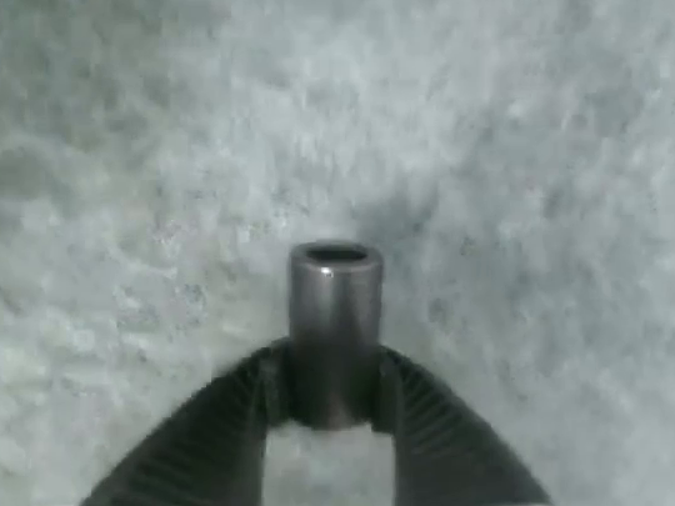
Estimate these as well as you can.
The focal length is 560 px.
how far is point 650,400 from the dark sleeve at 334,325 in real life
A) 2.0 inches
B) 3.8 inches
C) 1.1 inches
B
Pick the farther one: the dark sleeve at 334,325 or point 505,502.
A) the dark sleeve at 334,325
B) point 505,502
A
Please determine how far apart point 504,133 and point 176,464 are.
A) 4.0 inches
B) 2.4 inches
A
